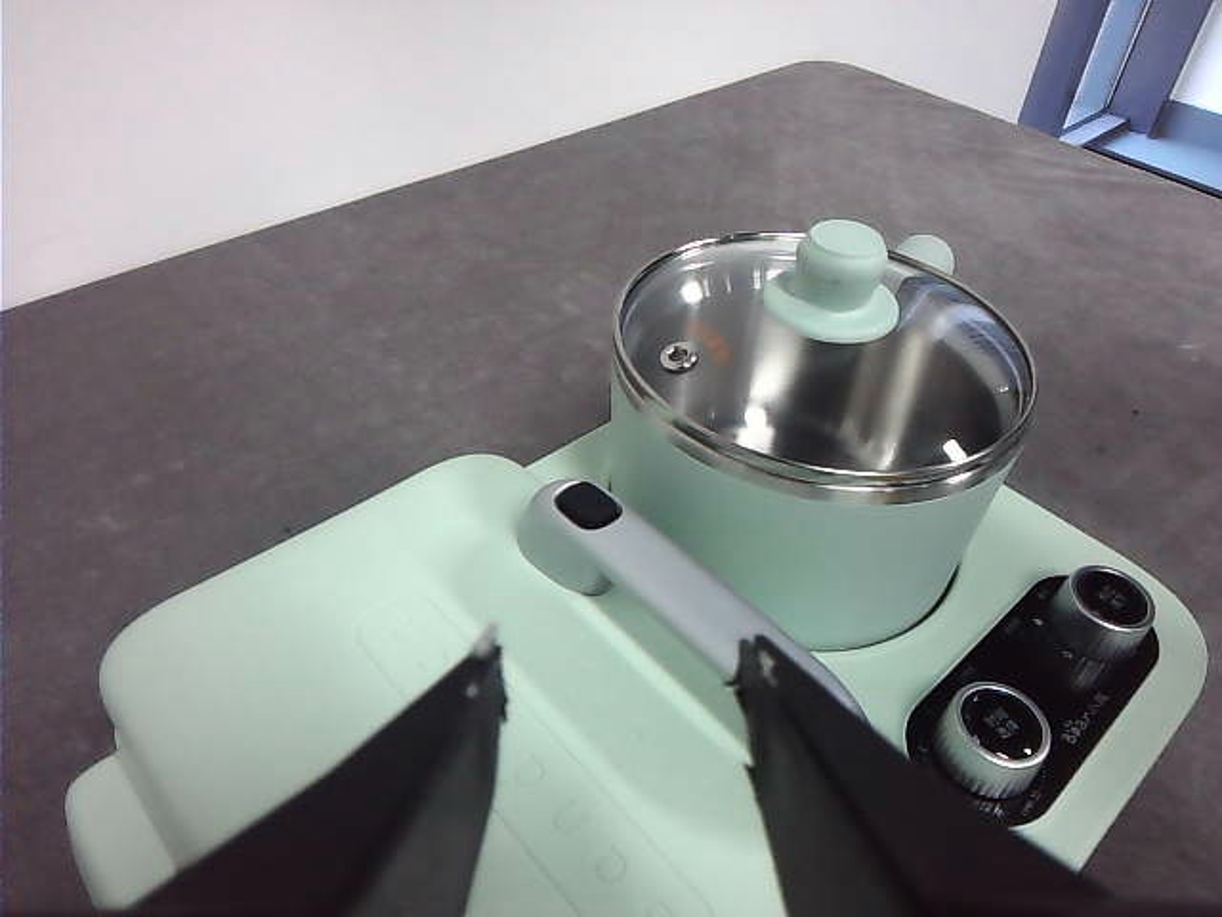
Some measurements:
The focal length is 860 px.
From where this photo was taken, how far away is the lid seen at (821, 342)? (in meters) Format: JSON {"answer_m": 0.309}
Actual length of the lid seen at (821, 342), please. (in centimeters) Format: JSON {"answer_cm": 15.1}
